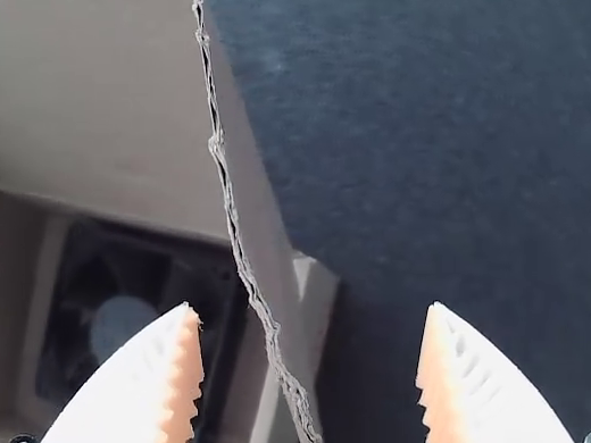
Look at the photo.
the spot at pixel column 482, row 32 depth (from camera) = 304 millimetres
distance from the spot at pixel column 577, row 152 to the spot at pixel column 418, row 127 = 84 millimetres
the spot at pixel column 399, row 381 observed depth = 282 millimetres
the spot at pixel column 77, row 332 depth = 289 millimetres
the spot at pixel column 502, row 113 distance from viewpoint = 295 millimetres
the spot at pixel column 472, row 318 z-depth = 281 millimetres
